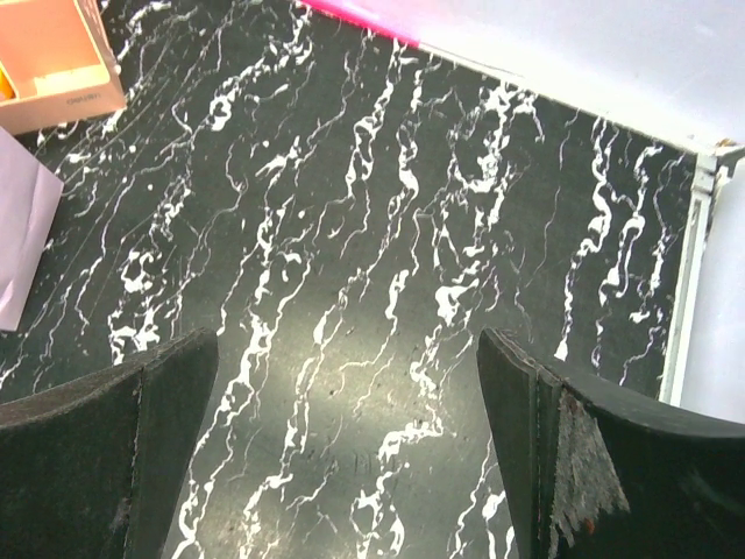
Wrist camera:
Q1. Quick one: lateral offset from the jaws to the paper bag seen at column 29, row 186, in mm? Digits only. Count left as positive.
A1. 286

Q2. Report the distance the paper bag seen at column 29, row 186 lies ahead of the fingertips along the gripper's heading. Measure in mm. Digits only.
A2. 238

